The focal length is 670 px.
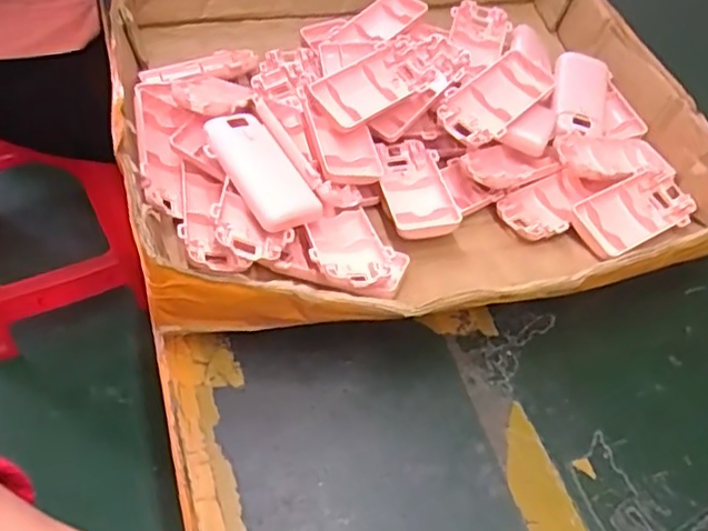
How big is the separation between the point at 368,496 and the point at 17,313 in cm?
92.5

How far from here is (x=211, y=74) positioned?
524mm

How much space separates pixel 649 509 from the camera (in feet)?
1.208

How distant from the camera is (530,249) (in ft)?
1.506

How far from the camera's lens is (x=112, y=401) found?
1.127 meters

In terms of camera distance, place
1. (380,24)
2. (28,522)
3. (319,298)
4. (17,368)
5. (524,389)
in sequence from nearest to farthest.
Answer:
(28,522) < (319,298) < (524,389) < (380,24) < (17,368)

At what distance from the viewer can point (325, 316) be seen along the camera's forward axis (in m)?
0.378

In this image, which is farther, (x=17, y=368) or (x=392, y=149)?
(x=17, y=368)

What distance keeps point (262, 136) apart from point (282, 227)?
6.7cm

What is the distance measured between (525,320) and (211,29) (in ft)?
1.206

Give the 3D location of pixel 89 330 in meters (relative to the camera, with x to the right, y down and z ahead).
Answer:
(-0.467, 0.115, 1.179)

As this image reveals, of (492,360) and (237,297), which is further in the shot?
(492,360)

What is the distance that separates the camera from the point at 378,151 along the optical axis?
1.614ft

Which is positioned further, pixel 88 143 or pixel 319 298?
pixel 88 143

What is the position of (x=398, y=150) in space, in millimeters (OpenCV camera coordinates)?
(33, -86, 497)

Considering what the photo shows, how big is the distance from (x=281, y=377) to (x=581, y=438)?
0.181 meters

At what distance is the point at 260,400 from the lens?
39.4 cm

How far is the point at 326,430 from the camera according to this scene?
1.260 ft

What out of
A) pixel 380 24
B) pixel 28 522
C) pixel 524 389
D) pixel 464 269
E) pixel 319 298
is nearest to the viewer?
pixel 28 522

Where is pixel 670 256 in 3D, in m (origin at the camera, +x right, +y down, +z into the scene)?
(0.195, -0.006, 0.411)

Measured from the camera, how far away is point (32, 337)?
1190 mm

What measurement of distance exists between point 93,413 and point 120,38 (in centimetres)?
80.3

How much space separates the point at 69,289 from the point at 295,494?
878mm
